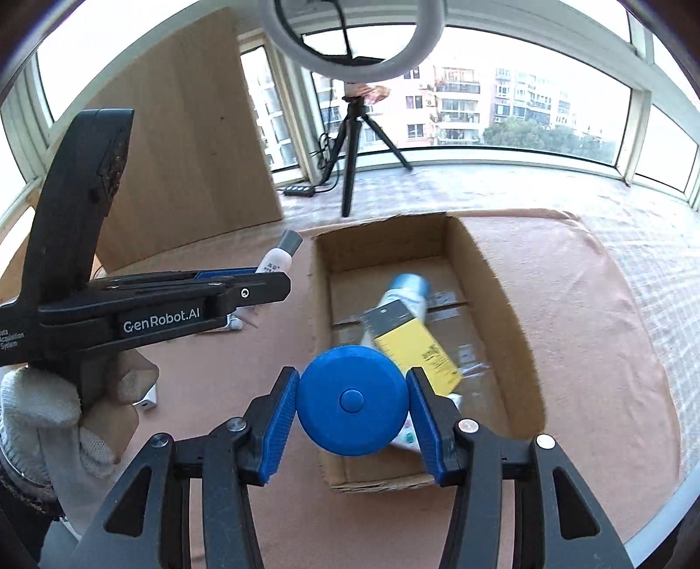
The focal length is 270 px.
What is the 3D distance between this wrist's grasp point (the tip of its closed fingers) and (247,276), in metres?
0.074

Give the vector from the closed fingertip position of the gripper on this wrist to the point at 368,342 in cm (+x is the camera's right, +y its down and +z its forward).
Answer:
(1.3, -0.4, 10.0)

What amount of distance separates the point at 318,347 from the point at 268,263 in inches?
3.78

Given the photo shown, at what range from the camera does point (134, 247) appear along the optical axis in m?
0.465

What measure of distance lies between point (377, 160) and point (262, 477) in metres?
0.569

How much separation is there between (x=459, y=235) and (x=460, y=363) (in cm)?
14.1

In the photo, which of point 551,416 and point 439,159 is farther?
point 439,159

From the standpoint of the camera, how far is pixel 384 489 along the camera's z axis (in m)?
0.144

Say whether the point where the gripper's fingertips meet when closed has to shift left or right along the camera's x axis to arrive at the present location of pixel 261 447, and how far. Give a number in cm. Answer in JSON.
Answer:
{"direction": "left", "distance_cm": 2.7}

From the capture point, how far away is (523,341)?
0.618 feet

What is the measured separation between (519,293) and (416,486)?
0.252 metres

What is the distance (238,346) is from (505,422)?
303 mm

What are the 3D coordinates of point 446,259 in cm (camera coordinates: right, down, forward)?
(12.0, -5.6, 32.3)

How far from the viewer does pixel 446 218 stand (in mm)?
291

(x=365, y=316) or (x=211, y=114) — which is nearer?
(x=365, y=316)

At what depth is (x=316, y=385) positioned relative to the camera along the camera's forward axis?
0.105 meters

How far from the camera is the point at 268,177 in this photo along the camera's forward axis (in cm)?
39.4

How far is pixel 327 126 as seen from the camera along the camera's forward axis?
42.5cm

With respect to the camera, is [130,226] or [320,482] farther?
[130,226]

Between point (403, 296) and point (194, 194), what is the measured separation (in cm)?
41.0

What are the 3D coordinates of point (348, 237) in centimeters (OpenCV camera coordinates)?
(-0.4, -7.6, 30.5)

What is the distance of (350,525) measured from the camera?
0.581ft

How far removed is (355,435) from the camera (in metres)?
0.097

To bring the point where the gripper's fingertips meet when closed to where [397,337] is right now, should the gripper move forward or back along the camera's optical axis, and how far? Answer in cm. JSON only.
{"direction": "forward", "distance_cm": 9.3}

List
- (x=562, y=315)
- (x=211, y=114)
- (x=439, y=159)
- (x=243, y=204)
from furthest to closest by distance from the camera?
(x=439, y=159) → (x=243, y=204) → (x=211, y=114) → (x=562, y=315)

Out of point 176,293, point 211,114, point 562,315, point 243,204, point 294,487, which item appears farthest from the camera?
point 243,204

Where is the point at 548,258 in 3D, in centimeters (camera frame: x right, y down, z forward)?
(28.0, -6.5, 30.5)
